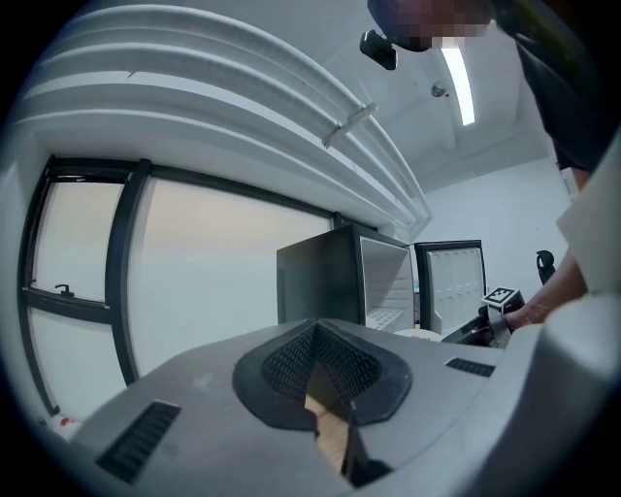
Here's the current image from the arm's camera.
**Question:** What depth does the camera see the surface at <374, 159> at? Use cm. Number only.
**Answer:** 104.6

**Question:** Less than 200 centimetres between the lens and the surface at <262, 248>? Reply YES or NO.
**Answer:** YES

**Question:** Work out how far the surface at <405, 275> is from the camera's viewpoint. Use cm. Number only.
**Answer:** 52.4

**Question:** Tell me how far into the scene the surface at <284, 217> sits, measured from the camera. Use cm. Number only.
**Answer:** 118.8

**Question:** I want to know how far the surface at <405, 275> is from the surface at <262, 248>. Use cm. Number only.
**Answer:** 88.5

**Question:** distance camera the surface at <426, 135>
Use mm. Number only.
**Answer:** 1669

